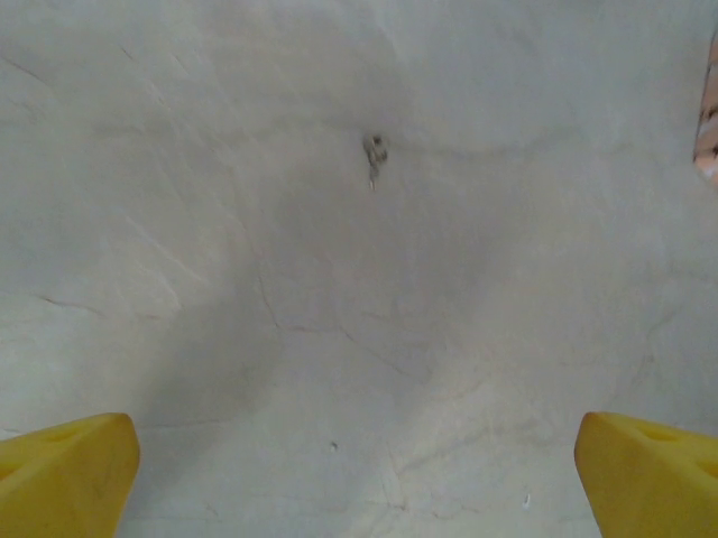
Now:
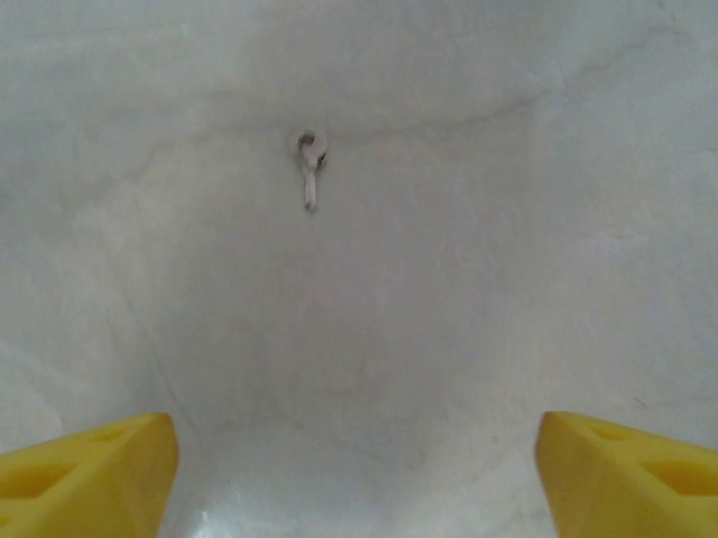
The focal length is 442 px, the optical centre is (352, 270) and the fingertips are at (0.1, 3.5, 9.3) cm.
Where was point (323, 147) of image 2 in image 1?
[385, 147]
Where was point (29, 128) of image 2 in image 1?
[194, 88]
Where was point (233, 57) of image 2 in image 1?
[334, 76]
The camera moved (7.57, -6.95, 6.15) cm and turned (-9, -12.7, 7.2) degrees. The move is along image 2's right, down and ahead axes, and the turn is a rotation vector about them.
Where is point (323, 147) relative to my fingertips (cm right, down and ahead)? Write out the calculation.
Same point in image 1: (385, 147)
Lens distortion: small
Without the rotation = (385, 147) rotated by (9, 12.7, -7.2) degrees = (470, 51)
Disparity in x = 470 − 323 = 147 px
Pixels from centre = 470 − 352 = 118 px
Depth = (focal length × move right − pixels from centre × move ahead) ÷ disparity = (442 × 7.57 − 118 × 6.15) ÷ 147 = (3345.94 − 725.7) ÷ 147 = 2620.24 ÷ 147 = 17.8 cm
Right of the camera = (x − centre x) × depth ÷ focal length = (323 − 352) × 17.8 ÷ 442 = -1.2 cm
Down from the camera = (y − centre y) × depth ÷ focal length = (147 − 270) × 17.8 ÷ 442 = -5.0 cm
Offset = (right, down, depth) − fingertips = (-1.2, -5.0, 17.8) − (0.1, 3.5, 9.3) = (-1.3, -8.5, 8.5) cm
Between the fingers? no
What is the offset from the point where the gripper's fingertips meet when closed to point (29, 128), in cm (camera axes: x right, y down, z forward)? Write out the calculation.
Same point in image 1: (194, 88)
Lens distortion: small
Without the rotation = (194, 88) rotated by (9, 12.7, -7.2) degrees = (264, 31)
Disparity in x = 264 − 29 = 235 px
Pixels from centre = 264 − 352 = -88 px
Depth = (focal length × move right − pixels from centre × move ahead) ÷ disparity = (442 × 7.57 − (-88) × 6.15) ÷ 235 = (3345.94 − (-541.2)) ÷ 235 = 3887.14 ÷ 235 = 16.5 cm
Right of the camera ≈ -12.2 cm
Down from the camera ≈ -5.4 cm
Offset = (right, down, depth) − fingertips = (-12.2, -5.4, 16.5) − (0.1, 3.5, 9.3) = (-12.3, -8.9, 7.2) cm
Between the fingers? no
